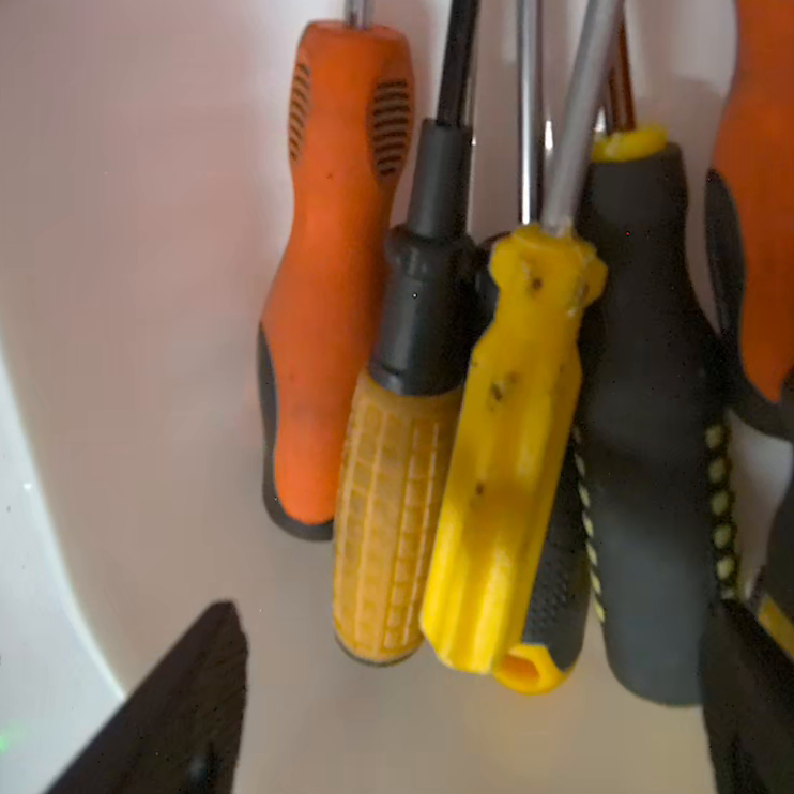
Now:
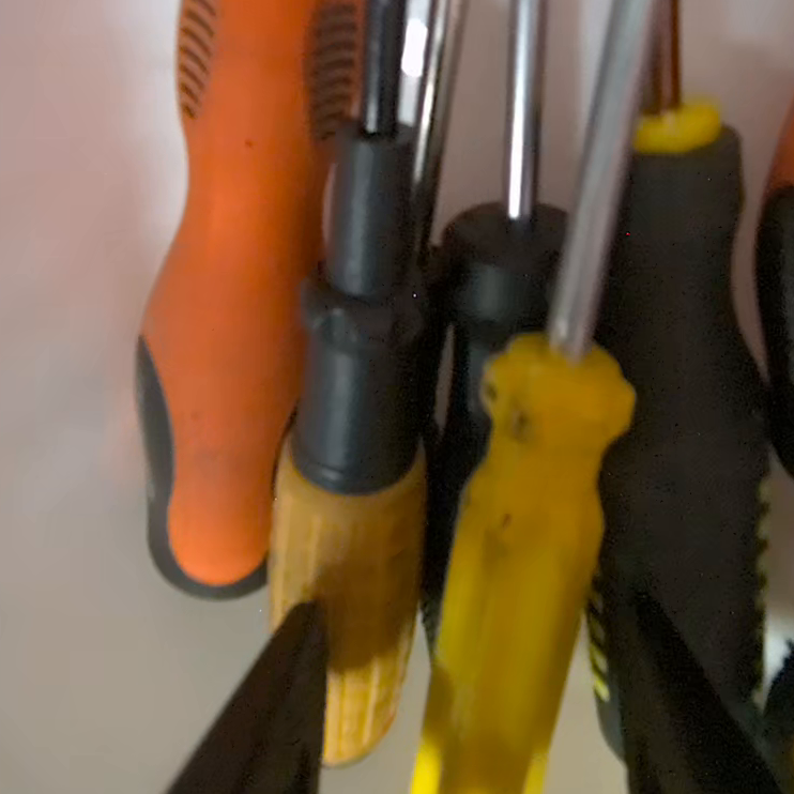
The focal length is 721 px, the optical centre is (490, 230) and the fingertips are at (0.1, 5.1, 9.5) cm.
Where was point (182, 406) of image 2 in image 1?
[284, 369]
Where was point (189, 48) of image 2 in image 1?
[295, 114]
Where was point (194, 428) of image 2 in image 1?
[292, 387]
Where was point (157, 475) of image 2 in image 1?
[267, 431]
